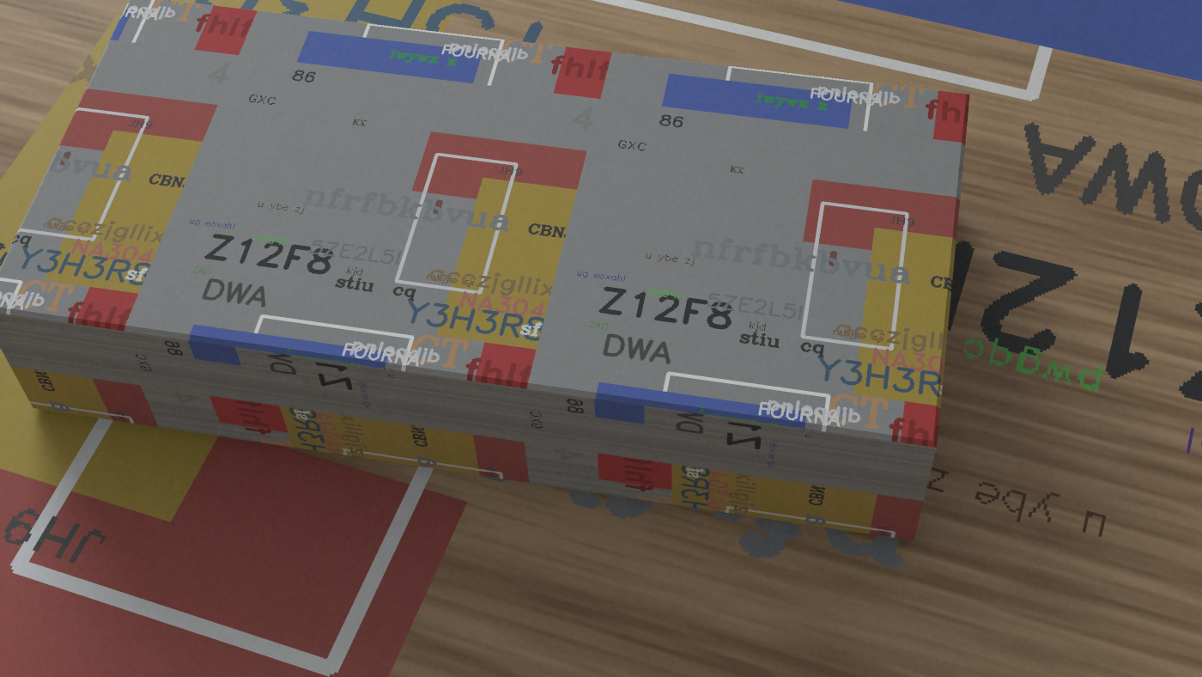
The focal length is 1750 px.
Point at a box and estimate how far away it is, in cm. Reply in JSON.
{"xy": [501, 261], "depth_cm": 33.1}
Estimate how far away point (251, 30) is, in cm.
36.7
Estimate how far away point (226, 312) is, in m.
0.326
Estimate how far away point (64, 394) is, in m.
0.349
